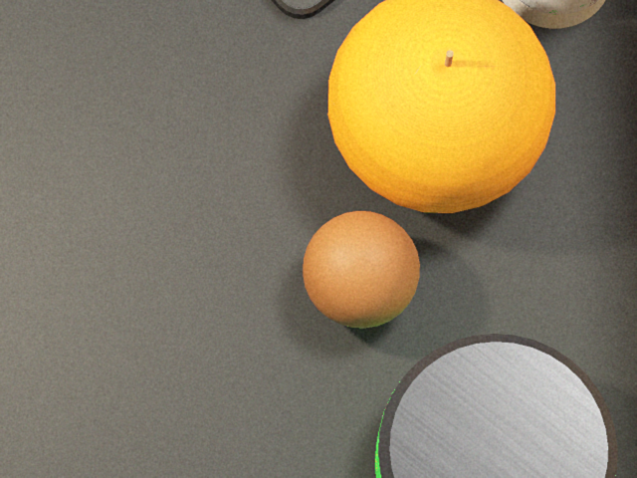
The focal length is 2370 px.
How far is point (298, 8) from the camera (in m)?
0.908
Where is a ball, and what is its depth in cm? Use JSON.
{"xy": [360, 269], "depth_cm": 84.5}
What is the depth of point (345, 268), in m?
0.846
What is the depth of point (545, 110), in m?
0.848
